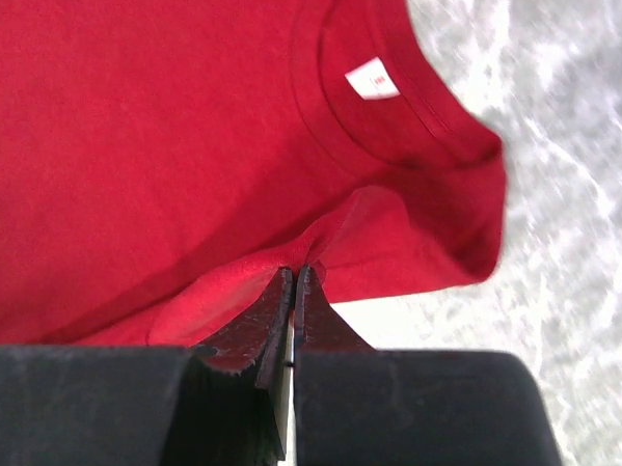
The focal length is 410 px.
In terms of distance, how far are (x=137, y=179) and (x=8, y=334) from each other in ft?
0.763

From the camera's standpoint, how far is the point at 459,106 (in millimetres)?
270

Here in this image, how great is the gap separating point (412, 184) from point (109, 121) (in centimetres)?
24.2

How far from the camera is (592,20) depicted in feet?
0.794

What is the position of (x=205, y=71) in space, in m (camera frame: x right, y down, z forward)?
(-0.078, -0.119, 0.297)

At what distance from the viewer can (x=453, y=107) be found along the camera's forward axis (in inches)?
10.64

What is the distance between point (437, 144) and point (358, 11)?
102mm

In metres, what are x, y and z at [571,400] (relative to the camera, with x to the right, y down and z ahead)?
(0.201, 0.129, 0.313)

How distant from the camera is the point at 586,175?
0.874ft

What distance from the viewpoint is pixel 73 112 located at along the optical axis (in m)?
0.328

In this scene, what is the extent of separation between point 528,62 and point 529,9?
0.031 meters

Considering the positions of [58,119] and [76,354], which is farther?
[58,119]

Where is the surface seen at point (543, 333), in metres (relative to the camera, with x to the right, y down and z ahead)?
(0.173, 0.075, 0.302)

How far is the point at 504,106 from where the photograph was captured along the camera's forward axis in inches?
10.42

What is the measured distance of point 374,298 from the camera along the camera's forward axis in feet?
1.050

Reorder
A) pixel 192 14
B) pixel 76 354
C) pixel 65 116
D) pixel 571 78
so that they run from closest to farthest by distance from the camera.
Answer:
1. pixel 76 354
2. pixel 571 78
3. pixel 192 14
4. pixel 65 116

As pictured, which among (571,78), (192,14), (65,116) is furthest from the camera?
(65,116)

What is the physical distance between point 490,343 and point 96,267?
0.338 meters

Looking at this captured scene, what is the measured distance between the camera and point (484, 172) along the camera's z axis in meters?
0.275

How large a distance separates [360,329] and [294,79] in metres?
0.199

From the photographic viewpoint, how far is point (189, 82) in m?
0.302

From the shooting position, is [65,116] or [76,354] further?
[65,116]

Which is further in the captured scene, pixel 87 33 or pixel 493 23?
pixel 87 33
